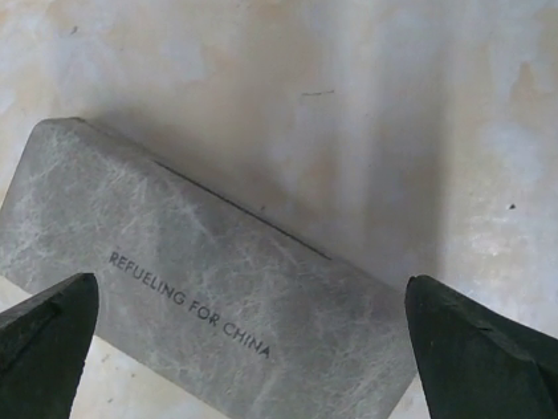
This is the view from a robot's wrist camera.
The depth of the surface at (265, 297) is 177 mm.
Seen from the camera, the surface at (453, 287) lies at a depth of 197 mm.
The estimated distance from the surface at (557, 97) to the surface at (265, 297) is 123 mm.
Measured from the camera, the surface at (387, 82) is 191 mm away.
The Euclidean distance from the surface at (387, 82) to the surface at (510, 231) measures 70 mm.
